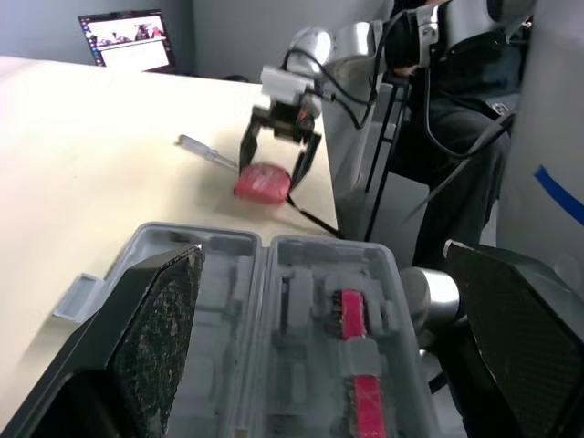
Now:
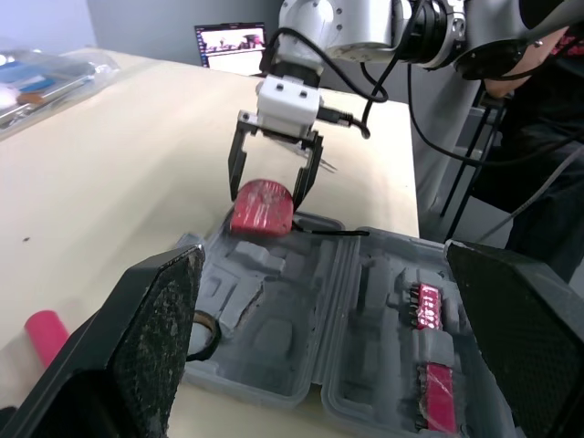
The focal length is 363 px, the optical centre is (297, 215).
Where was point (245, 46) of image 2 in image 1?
[143, 37]
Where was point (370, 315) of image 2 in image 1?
[294, 333]
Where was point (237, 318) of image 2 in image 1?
hidden
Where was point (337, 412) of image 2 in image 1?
out of view
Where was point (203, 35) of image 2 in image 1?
[90, 26]
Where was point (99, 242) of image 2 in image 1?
out of view
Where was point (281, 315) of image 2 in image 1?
[200, 351]
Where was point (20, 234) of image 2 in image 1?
out of view
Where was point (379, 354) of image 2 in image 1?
[307, 375]
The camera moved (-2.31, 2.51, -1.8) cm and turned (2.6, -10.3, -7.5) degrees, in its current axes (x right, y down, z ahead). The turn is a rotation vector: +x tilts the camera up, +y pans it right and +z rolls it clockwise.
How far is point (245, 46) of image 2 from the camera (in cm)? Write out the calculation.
Match in image 1: (143, 37)
Lens distortion: small
Without the rotation = (143, 37) rotated by (-2.6, 10.3, 7.5) degrees = (239, 52)
Disparity in x = 239 − 245 = -6 px, too small to triangulate
Depth by eye ≈ 113.2 cm
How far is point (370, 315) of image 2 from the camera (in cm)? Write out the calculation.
Match in image 1: (294, 333)
Lens distortion: small
Without the rotation = (294, 333) rotated by (-2.6, 10.3, 7.5) degrees = (343, 356)
Disparity in y = 356 − 315 = 41 px
Pixels from centre = 356 − 215 = 141 px
Depth = (focal length × move down − pixels from centre × move ahead) ÷ disparity = (363 × 2.51 − 141 × (-1.8)) ÷ 41 = (911.13 − (-253.8)) ÷ 41 = 1164.93 ÷ 41 = 28.4 cm
